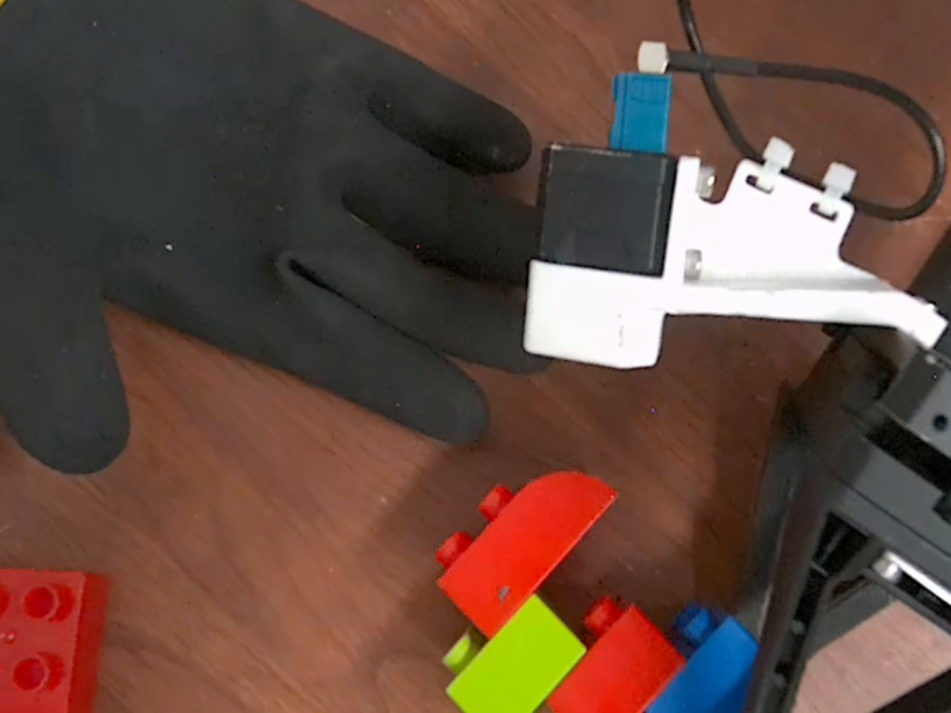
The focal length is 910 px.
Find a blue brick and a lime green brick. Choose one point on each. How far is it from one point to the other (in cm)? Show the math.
Blue brick: at (694, 710), depth ≈ 23.3 cm
Lime green brick: at (504, 682), depth ≈ 22.9 cm
Gap in the image plane ≈ 4.9 cm
Depth gap = 23.3 - 22.9 = 0.4 cm
Straight-line distance = sqrt(gap in the image plane^2 + depth gap^2) = sqrt(4.9^2 + 0.4^2) = 4.9 cm
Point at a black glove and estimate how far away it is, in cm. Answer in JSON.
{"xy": [186, 150], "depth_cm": 25.6}
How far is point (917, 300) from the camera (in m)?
0.187
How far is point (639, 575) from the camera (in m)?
0.271
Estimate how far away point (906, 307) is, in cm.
18.7
